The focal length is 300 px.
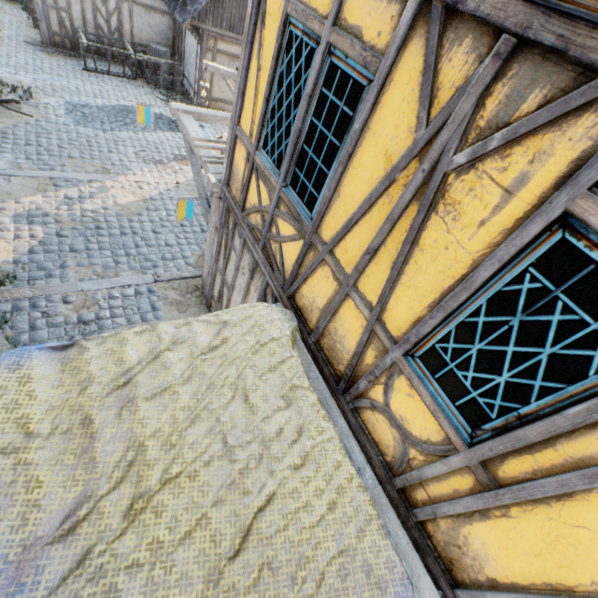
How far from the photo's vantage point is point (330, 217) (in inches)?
110

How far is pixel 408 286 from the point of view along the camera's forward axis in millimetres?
2180

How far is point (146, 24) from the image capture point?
13641mm

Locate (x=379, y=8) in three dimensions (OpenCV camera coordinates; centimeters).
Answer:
(55, -197, 203)

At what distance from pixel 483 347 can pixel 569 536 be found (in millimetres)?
1041

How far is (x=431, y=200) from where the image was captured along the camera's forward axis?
1.90 metres

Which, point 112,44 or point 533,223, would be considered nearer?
point 533,223

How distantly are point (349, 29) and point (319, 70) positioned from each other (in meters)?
0.39

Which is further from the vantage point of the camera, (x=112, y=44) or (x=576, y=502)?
(x=112, y=44)

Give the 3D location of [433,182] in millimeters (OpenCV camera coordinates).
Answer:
(841, -730, 1876)

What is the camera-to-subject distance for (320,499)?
2.30 m

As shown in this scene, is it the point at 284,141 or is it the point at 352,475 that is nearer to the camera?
the point at 352,475

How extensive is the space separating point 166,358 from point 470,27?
3.04m

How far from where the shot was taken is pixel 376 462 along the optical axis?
8.91 ft

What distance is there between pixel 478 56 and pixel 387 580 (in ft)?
11.0

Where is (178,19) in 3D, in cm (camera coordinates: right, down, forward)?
(-444, -1035, 1105)

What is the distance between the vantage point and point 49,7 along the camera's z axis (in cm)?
1202

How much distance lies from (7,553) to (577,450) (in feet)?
10.0

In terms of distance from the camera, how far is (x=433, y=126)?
5.97 feet

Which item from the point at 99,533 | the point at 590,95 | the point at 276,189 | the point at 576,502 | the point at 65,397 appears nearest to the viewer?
the point at 590,95

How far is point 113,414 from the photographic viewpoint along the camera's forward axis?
7.30ft

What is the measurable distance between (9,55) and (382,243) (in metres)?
17.2

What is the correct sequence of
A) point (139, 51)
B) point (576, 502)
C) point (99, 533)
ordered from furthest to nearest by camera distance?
point (139, 51) → point (99, 533) → point (576, 502)
